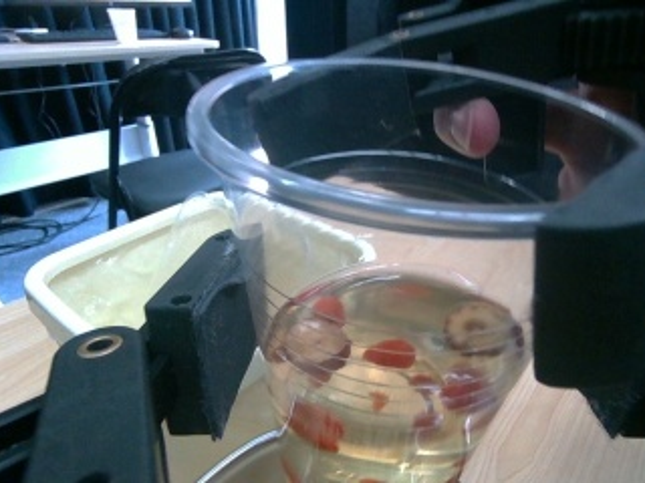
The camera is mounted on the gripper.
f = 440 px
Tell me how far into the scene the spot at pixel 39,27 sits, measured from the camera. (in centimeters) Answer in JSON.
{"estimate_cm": 170.5}
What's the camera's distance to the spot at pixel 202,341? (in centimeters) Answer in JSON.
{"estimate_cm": 7.9}
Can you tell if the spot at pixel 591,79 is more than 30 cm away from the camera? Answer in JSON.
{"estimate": false}
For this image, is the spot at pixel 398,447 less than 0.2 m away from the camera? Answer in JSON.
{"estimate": true}
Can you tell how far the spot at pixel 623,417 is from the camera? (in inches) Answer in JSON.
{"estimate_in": 2.8}
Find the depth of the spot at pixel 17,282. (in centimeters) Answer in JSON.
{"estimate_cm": 159.8}
